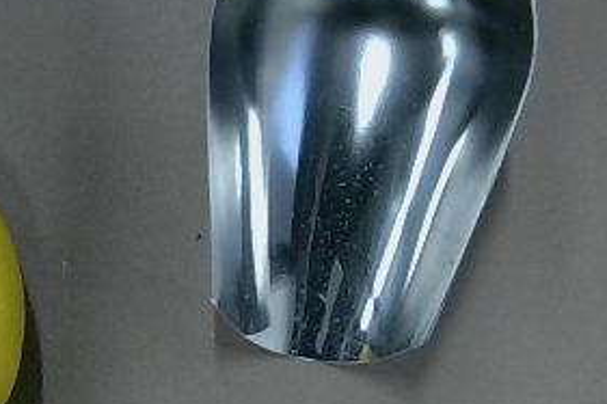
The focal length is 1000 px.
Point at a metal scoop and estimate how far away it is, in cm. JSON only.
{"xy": [368, 143], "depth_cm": 30.6}
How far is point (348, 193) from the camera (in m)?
0.31
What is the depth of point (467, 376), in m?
0.33
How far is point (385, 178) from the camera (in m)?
0.31
